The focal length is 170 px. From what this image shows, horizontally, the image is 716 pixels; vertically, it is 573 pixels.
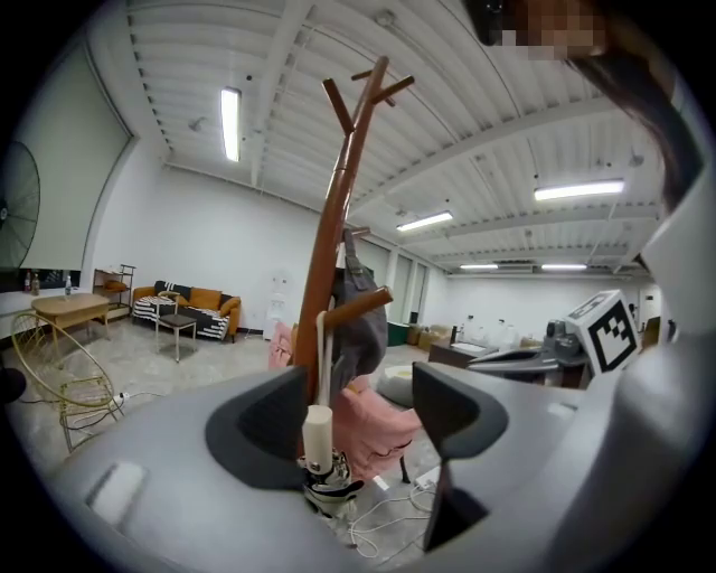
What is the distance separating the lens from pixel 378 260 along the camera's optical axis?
14.161 feet

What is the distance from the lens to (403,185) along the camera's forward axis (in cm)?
208.6

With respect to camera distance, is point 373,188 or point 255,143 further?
point 373,188

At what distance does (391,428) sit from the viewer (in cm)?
44.0

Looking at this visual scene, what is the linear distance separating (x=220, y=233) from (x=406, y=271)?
4489 millimetres

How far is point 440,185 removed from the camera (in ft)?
6.927

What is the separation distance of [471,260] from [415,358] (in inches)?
124.00

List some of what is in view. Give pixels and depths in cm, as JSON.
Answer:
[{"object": "stand", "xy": [331, 246], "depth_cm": 19.3}, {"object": "handle", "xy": [319, 435], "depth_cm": 13.9}]

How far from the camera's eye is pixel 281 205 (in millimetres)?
2926

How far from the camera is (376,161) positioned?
195.5 centimetres

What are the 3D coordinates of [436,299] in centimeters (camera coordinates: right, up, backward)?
(235.5, -47.9, -502.6)

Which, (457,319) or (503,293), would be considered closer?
(503,293)

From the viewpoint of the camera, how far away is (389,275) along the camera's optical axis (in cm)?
436.6

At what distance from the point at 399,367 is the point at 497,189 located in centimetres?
277.8

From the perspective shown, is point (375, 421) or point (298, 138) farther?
point (298, 138)

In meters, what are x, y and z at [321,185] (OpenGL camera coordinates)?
(-0.704, 1.738, -2.671)

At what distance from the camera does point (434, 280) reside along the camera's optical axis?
5009mm

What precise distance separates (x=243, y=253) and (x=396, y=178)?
2770mm
